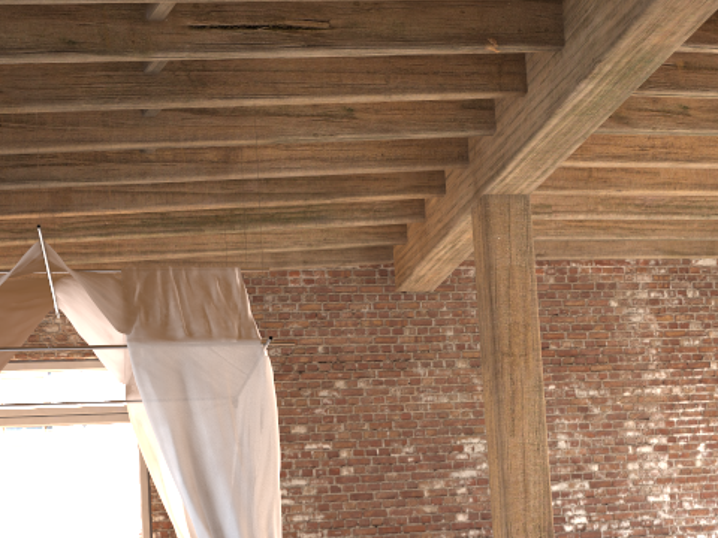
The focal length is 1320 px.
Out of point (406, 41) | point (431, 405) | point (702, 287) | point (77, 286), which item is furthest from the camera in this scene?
point (702, 287)

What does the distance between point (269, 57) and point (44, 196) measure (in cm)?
253

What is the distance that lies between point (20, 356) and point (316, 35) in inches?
177

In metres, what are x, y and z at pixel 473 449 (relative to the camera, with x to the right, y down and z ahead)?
(0.88, 1.39, 10.10)

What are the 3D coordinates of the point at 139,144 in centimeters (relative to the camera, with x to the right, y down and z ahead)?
(-113, -63, 711)

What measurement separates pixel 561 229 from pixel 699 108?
2346mm

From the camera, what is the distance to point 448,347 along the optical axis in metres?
10.3

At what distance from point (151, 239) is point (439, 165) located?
239 cm

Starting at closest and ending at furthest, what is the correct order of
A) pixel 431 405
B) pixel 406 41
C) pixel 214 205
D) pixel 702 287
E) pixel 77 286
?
1. pixel 406 41
2. pixel 77 286
3. pixel 214 205
4. pixel 431 405
5. pixel 702 287

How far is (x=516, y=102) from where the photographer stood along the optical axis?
7114 millimetres

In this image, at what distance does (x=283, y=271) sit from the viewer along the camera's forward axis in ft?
33.4

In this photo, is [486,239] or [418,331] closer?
[486,239]

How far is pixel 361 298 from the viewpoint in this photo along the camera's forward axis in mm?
10231

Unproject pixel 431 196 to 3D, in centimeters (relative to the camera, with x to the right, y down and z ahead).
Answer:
(47, -46, 863)

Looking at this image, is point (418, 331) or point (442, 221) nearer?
point (442, 221)

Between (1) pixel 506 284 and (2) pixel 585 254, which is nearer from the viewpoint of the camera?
(1) pixel 506 284

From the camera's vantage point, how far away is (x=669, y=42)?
5737 mm

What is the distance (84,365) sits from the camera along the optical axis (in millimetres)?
9820

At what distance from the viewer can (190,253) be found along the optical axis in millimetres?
9427

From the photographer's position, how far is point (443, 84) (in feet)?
22.5

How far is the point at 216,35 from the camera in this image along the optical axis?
6.06 m

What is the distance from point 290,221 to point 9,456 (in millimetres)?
2700

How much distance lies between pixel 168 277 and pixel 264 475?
1394 millimetres
